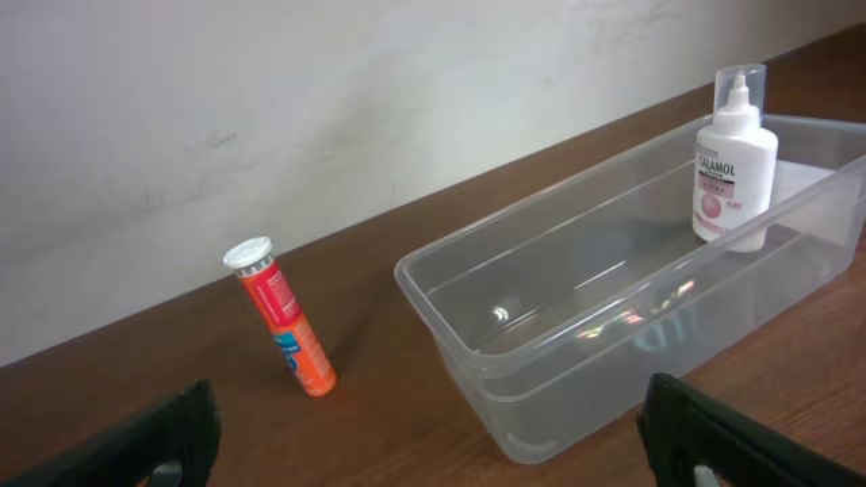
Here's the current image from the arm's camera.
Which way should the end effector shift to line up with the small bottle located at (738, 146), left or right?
right

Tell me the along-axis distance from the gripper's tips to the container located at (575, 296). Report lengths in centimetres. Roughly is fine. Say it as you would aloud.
twenty-four centimetres

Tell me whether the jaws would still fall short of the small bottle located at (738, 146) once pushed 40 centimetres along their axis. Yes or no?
no

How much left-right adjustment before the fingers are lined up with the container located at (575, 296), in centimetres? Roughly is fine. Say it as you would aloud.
right: twelve centimetres

